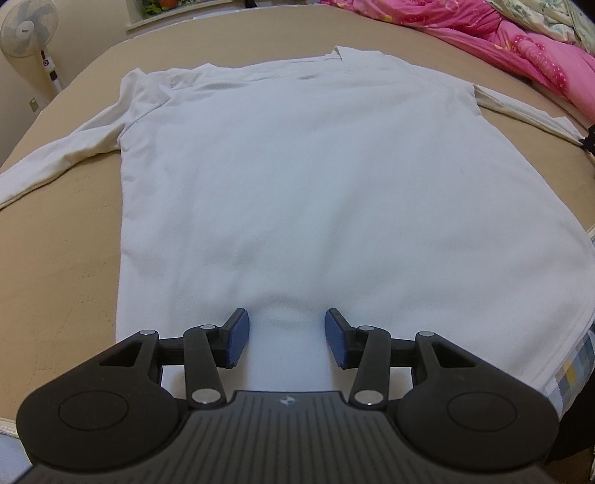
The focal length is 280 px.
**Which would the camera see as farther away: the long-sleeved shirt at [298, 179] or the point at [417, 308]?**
When the long-sleeved shirt at [298, 179] and the point at [417, 308] are compared by camera distance, the farther is the long-sleeved shirt at [298, 179].

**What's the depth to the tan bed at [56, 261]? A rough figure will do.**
Measured from the camera, the tan bed at [56, 261] is 174 millimetres away.

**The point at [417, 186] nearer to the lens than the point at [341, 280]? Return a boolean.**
False

